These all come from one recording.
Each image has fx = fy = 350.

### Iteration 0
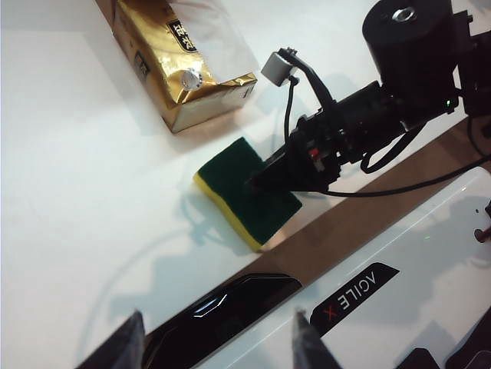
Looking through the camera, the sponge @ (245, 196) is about 0.364 m away.

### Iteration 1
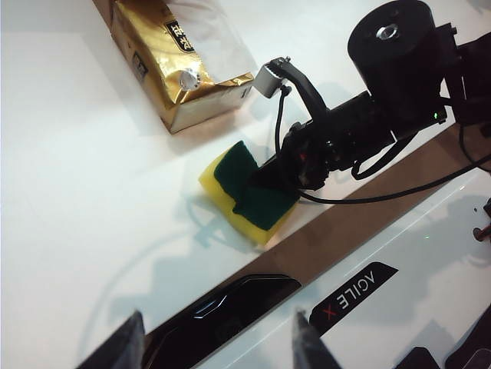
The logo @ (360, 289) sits 0.406 m from the camera.

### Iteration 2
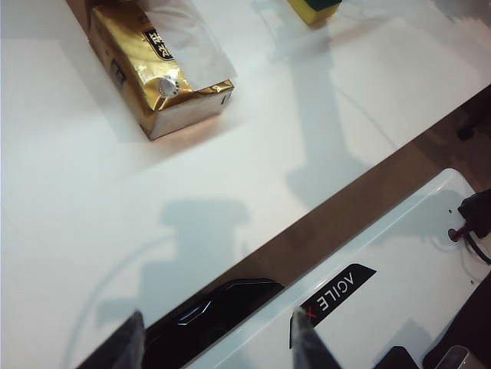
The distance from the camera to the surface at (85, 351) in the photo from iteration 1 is 0.299 m.
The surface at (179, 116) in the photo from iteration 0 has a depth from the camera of 0.361 m.
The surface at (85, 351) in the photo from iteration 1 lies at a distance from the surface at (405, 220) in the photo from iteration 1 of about 0.399 m.
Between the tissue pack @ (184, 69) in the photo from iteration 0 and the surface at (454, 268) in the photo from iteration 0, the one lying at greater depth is the surface at (454, 268) in the photo from iteration 0.
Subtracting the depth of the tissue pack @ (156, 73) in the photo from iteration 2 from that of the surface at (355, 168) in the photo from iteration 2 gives 0.134 m.
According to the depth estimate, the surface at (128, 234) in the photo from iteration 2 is 0.348 m from the camera.
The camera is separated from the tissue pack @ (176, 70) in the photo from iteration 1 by 0.348 m.
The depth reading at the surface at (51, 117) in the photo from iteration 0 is 0.351 m.
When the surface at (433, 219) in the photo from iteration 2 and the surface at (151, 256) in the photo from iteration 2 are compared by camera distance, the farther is the surface at (433, 219) in the photo from iteration 2.
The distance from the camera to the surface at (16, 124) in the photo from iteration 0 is 0.338 m.
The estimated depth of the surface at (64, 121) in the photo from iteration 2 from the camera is 0.363 m.
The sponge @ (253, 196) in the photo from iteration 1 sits 0.367 m from the camera.
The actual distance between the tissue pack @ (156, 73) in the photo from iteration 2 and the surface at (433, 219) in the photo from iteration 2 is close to 0.426 m.
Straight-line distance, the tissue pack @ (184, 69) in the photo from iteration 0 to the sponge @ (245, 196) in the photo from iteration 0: 0.141 m.
